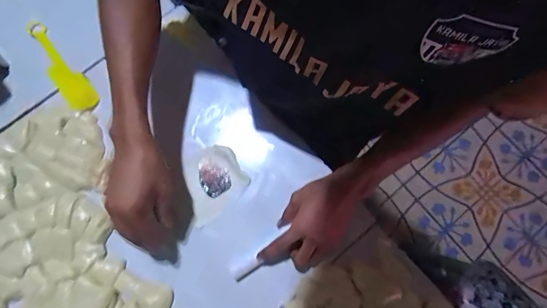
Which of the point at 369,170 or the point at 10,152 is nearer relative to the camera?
the point at 369,170

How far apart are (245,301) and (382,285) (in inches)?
7.71

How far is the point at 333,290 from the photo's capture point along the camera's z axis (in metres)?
0.472

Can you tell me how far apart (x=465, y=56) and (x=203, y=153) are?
375mm

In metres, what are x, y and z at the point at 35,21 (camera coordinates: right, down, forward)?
(-0.417, -0.232, 0.575)

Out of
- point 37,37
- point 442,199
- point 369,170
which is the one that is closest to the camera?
point 369,170

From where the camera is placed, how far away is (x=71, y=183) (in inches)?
19.74

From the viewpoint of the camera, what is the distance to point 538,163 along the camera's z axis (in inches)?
59.48

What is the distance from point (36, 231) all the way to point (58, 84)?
23.6cm

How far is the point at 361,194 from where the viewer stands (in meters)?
0.435

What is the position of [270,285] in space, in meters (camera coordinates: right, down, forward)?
(-0.004, 0.192, 0.480)

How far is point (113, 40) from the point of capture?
0.394 m

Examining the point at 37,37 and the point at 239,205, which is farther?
the point at 37,37

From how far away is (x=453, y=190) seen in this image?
1.438 m

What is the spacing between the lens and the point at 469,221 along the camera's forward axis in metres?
1.376

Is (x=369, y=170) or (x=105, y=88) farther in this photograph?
(x=105, y=88)

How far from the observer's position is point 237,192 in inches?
20.17

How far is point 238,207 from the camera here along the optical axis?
1.665 feet

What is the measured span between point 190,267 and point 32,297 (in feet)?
0.720

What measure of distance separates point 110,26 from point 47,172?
26.6cm

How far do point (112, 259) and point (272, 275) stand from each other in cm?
23.6

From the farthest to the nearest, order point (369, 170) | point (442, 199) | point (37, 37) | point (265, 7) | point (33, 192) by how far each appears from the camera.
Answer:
point (442, 199)
point (37, 37)
point (33, 192)
point (369, 170)
point (265, 7)

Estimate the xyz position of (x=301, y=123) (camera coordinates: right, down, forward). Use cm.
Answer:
(4.5, -5.0, 53.4)
